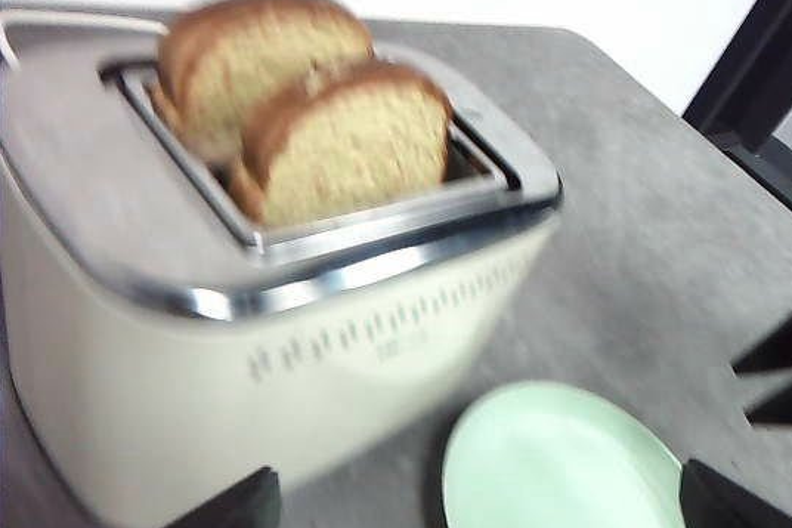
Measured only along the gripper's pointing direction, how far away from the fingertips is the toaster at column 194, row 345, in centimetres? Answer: 10.9 cm in the pointing direction.
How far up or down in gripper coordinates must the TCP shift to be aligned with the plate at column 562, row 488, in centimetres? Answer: You'd move 20.2 cm down.
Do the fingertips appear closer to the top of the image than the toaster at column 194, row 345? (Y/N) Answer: N.
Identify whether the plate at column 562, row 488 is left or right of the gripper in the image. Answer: Hmm, right.
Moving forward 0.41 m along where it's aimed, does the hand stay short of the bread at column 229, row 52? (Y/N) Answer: N.
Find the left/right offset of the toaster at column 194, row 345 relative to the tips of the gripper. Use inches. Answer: Should be 3.9 in to the left.
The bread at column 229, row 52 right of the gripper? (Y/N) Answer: N.
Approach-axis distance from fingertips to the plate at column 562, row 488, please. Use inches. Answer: Estimated 11.4 in.
